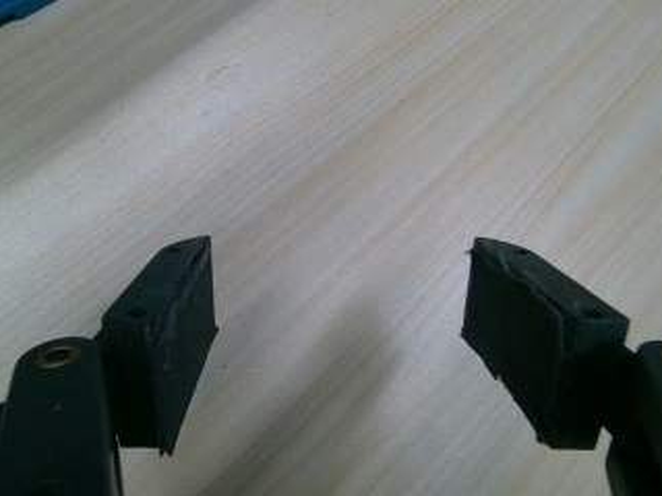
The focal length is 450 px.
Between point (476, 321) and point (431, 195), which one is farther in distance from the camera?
point (431, 195)

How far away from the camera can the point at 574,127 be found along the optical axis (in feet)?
0.56

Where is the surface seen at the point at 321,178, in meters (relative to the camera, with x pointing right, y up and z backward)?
(-0.003, 0.021, -0.138)

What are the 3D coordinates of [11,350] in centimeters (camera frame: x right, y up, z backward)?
(-7.8, -2.5, -10.3)

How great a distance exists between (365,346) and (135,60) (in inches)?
4.38

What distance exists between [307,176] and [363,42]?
0.06 meters

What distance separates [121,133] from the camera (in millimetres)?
127

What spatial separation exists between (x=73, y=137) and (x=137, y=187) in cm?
2.4

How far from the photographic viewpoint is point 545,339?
0.246 feet

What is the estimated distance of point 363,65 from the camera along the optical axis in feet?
0.51

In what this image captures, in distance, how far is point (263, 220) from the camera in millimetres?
129

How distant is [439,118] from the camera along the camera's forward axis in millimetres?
156

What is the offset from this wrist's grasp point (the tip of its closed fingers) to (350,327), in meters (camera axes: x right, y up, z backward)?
(0.002, -0.016, -0.012)

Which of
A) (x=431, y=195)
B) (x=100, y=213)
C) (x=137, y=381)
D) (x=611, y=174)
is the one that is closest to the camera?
(x=137, y=381)

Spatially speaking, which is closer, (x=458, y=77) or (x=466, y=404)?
(x=466, y=404)

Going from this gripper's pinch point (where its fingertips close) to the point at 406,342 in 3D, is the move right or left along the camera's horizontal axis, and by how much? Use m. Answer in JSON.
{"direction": "right", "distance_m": 0.018}

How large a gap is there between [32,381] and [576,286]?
8.5 cm

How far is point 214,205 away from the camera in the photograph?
127 millimetres

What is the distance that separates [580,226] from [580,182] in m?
0.02

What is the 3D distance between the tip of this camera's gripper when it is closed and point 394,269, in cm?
2.6

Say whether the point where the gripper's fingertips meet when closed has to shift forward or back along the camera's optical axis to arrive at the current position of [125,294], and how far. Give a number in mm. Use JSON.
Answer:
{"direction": "back", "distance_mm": 40}

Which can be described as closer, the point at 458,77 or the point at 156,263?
the point at 156,263

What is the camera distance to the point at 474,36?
173 mm

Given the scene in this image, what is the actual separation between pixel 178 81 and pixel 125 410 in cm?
10.5

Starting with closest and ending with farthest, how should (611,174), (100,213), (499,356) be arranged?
1. (499,356)
2. (100,213)
3. (611,174)

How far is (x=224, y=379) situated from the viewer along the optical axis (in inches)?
4.46

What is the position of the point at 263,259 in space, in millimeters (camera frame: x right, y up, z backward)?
(-19, -3, -126)
